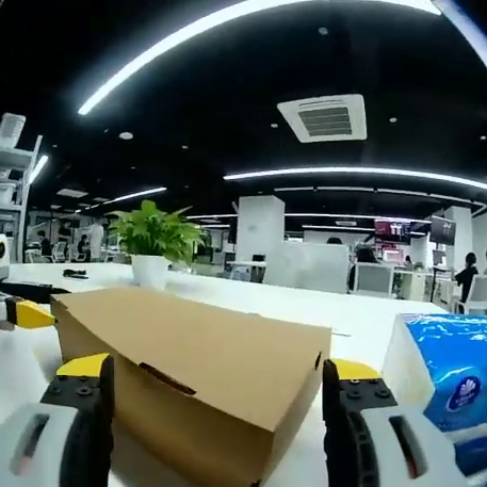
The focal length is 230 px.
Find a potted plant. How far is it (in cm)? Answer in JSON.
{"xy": [156, 237], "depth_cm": 79.8}
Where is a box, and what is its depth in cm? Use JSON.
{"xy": [217, 384], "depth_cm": 9.5}
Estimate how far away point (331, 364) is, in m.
0.09
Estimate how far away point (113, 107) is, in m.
2.23
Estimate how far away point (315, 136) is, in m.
2.40
